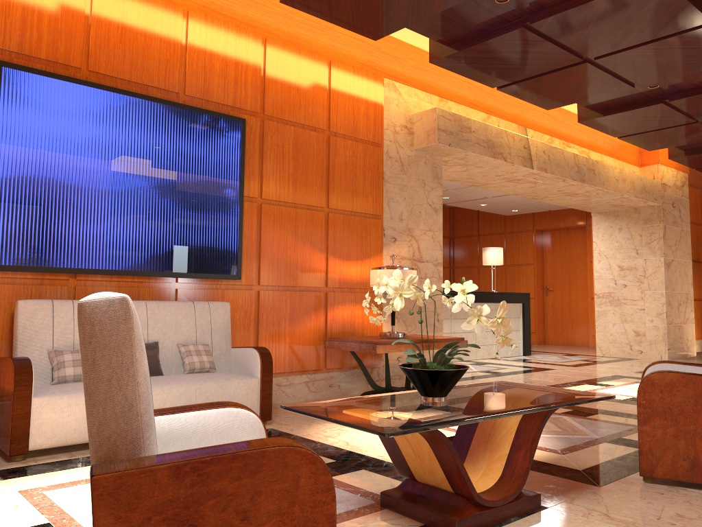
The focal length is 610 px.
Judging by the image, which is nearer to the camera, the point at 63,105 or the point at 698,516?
the point at 698,516

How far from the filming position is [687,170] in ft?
38.7

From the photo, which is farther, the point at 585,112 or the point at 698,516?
the point at 585,112

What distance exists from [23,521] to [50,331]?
1708 millimetres

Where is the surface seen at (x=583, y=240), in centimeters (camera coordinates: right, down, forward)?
(525, 3, 1375)

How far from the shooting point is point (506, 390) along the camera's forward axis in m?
3.20

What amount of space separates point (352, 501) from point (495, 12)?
4.03 meters

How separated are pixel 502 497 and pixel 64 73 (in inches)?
162

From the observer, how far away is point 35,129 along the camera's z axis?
433 centimetres

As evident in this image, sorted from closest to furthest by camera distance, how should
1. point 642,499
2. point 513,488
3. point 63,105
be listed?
point 513,488 → point 642,499 → point 63,105

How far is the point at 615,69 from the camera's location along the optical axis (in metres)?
6.06

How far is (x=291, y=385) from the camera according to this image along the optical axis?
575cm

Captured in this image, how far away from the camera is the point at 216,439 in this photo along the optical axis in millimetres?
1998

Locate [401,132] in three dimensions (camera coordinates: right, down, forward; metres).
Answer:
(0.58, -1.23, 7.01)

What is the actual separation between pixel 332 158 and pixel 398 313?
6.21 feet

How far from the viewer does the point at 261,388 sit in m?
4.61

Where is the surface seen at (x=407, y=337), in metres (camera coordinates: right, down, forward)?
(0.56, 0.97, 6.03)

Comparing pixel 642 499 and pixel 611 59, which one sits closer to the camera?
pixel 642 499

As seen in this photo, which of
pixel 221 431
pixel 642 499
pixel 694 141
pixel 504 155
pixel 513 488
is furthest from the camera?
pixel 694 141

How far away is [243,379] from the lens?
454 centimetres

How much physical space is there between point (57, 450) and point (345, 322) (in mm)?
3013

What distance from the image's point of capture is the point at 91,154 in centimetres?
457

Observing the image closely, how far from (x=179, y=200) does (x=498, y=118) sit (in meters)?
4.96
